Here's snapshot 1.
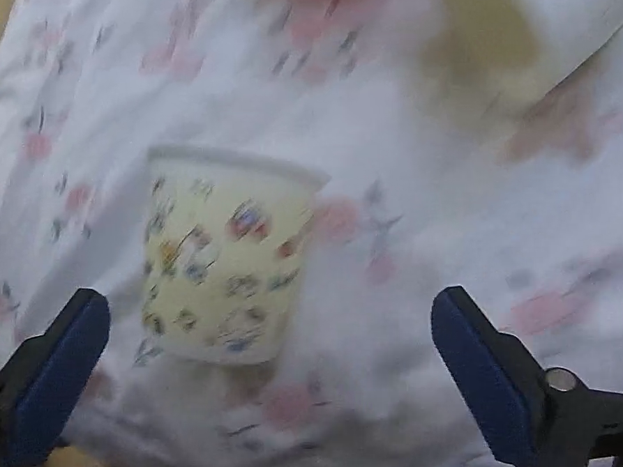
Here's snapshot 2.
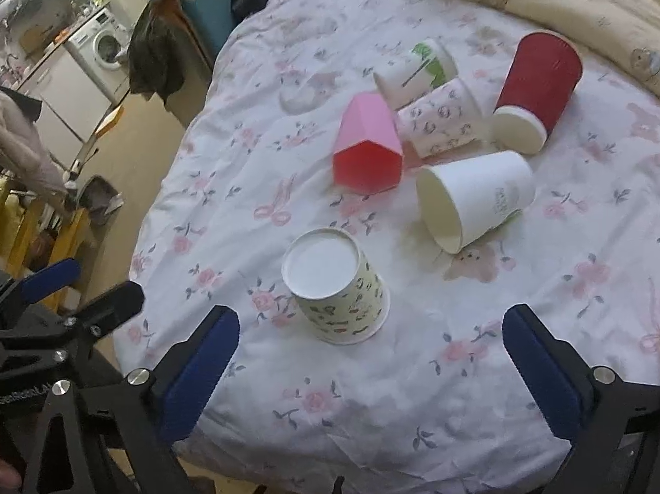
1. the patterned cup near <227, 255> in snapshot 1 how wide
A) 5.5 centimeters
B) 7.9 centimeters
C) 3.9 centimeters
A
